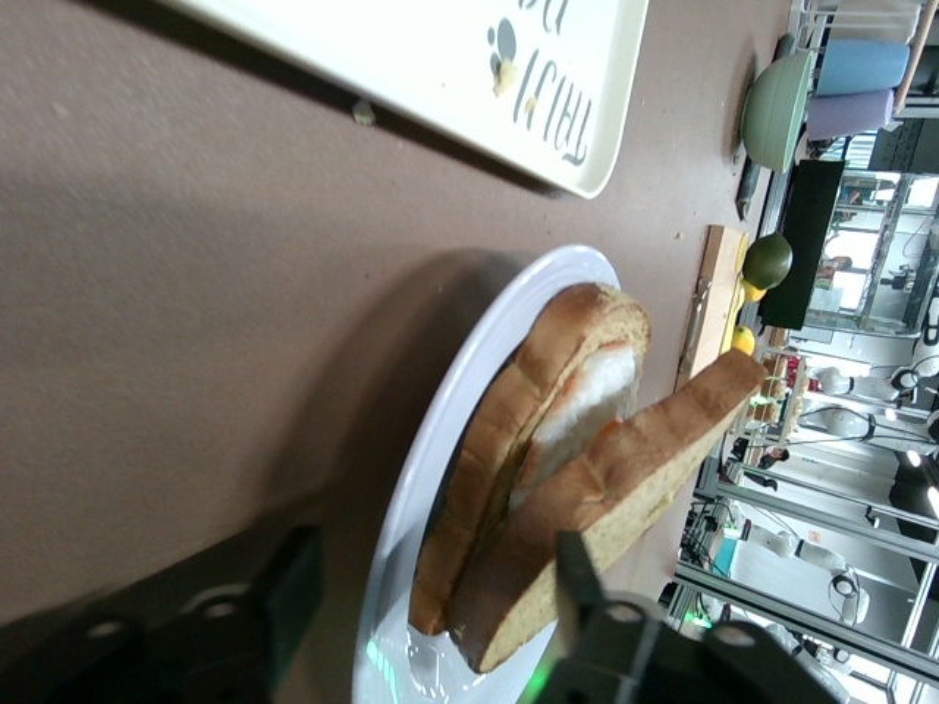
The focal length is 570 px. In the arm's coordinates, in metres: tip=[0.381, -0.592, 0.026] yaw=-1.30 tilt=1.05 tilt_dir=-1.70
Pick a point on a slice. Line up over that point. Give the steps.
Slice: pixel (611, 492)
Where the gripper would land: (346, 530)
Error right in the image ≈ 0.044 m
Error up in the image ≈ 0.013 m
Image right, in the arm's axes = (cos(yaw), sin(yaw)) = (cos(-1.30), sin(-1.30)) = (0.267, -0.964)
Image up, in the arm's axes = (-sin(yaw), cos(yaw)) = (0.964, 0.267)
Move = error right × image right + error up × image up = 0.044 × (0.267, -0.964) + 0.013 × (0.964, 0.267) = (0.024, -0.039) m
Goal = tip + move = (0.381, -0.592) + (0.024, -0.039) = (0.405, -0.631) m
Distance to move = √(0.024² + (-0.039)²) = 0.046 m
Already lined up (within 0.02 m)? 0.046 ≥ 0.02, so no
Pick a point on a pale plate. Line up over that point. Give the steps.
Pale plate: pixel (405, 666)
Where the gripper would land: (346, 530)
Error right in the image ≈ -0.009 m (measured parallel to the ground, though from here the point appears right of the landing spot)
Error up in the image ≈ -0.036 m
Image right, in the arm's axes = (cos(yaw), sin(yaw)) = (cos(-1.30), sin(-1.30)) = (0.267, -0.964)
Image up, in the arm's axes = (-sin(yaw), cos(yaw)) = (0.964, 0.267)
Move = error right × image right + error up × image up = -0.009 × (0.267, -0.964) + (-0.036) × (0.964, 0.267) = (-0.037, -0.001) m
Goal = tip + move = (0.381, -0.592) + (-0.037, -0.001) = (0.344, -0.593) m
Distance to move = √((-0.037)² + (-0.001)²) = 0.037 m
Already lined up (within 0.02 m)? 0.037 ≥ 0.02, so no
